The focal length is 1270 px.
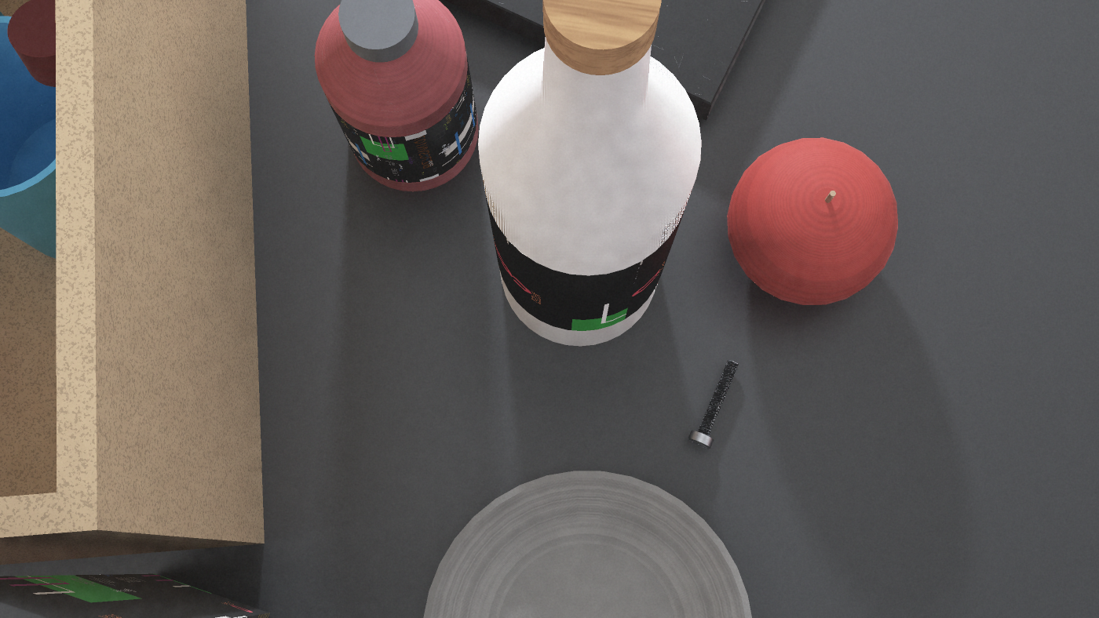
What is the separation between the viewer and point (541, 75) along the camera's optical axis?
38.5 cm

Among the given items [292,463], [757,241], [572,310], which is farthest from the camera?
[292,463]

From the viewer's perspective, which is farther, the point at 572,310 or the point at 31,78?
the point at 31,78

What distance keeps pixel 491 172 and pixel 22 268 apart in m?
0.303

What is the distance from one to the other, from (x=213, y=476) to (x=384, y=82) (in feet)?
0.567

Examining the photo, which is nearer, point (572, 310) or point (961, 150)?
point (572, 310)

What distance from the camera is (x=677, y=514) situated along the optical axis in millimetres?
570

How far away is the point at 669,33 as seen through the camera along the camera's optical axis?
2.017 ft

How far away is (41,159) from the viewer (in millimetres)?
620

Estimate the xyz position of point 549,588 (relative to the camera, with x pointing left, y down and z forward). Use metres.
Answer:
(0.000, 0.128, 0.581)

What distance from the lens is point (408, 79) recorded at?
51.8cm

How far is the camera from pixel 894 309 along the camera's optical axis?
0.610 m

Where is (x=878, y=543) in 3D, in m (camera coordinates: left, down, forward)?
(-0.152, 0.108, 0.589)

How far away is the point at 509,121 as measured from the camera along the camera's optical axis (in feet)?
1.335

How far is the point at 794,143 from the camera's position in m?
0.570

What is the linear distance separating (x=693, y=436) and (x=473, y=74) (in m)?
0.210

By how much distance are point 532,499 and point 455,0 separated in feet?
0.825
